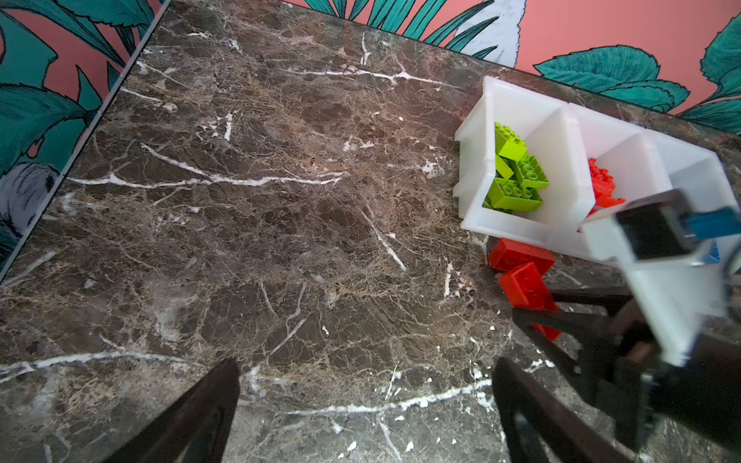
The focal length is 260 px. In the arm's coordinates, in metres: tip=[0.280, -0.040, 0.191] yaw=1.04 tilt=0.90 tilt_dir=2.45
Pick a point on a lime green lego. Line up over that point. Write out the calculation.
Lime green lego: pixel (510, 145)
Where the gripper would land: (323, 356)
Error right in the image ≈ 0.221 m
Error up in the image ≈ 0.227 m
Image right, in the arm's axes = (cos(yaw), sin(yaw)) = (cos(1.04), sin(1.04)) = (0.506, 0.862)
Image up, in the arm's axes = (-sin(yaw), cos(yaw)) = (-0.862, 0.506)
Move = error right × image right + error up × image up = 0.221 × (0.506, 0.862) + 0.227 × (-0.862, 0.506) = (-0.084, 0.305) m
Target = tip + move = (0.280, -0.040) + (-0.084, 0.305) = (0.196, 0.265) m
Length of the move = √((-0.084)² + 0.305²) = 0.316 m
Lined up already (within 0.02 m)? 0.316 ≥ 0.02, so no
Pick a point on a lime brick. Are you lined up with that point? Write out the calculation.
Lime brick: pixel (528, 171)
Where the gripper would land: (323, 356)
Error right in the image ≈ 0.246 m
Error up in the image ≈ 0.199 m
Image right, in the arm's axes = (cos(yaw), sin(yaw)) = (cos(1.04), sin(1.04)) = (0.506, 0.862)
Image up, in the arm's axes = (-sin(yaw), cos(yaw)) = (-0.862, 0.506)
Move = error right × image right + error up × image up = 0.246 × (0.506, 0.862) + 0.199 × (-0.862, 0.506) = (-0.047, 0.313) m
Target = tip + move = (0.280, -0.040) + (-0.047, 0.313) = (0.233, 0.273) m
Length of the move = √((-0.047)² + 0.313²) = 0.317 m
Lined up (within 0.02 m)? 0.317 ≥ 0.02, so no
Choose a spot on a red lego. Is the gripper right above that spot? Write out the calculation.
Red lego: pixel (510, 254)
Where the gripper would land: (323, 356)
Error right in the image ≈ 0.207 m
Error up in the image ≈ 0.097 m
Image right, in the arm's axes = (cos(yaw), sin(yaw)) = (cos(1.04), sin(1.04)) = (0.506, 0.862)
Image up, in the arm's axes = (-sin(yaw), cos(yaw)) = (-0.862, 0.506)
Move = error right × image right + error up × image up = 0.207 × (0.506, 0.862) + 0.097 × (-0.862, 0.506) = (0.021, 0.228) m
Target = tip + move = (0.280, -0.040) + (0.021, 0.228) = (0.301, 0.188) m
Length of the move = √(0.021² + 0.228²) = 0.229 m
Lined up (within 0.02 m)? 0.229 ≥ 0.02, so no
